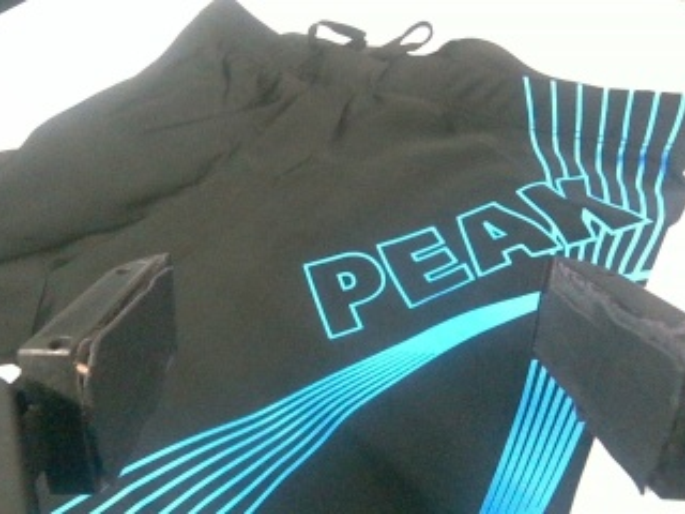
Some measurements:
So how far away from us is pixel (510, 405) in this picture? [centimetres] Number only.
16.2

Tell me how far into the scene pixel (3, 28) sits, measured from the camera. [centimetres] Number only.
43.0

distance from camera to the PEAK lettering at (465, 258)? [centimetres] Number only.
20.3

